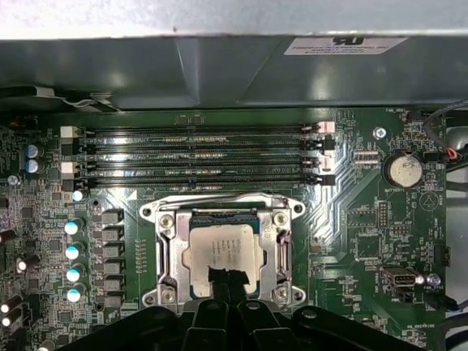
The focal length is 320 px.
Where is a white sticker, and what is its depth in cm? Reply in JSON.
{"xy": [346, 44], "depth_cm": 8.9}
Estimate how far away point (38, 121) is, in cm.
20.1
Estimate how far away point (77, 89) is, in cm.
16.2
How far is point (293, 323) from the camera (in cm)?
10.7
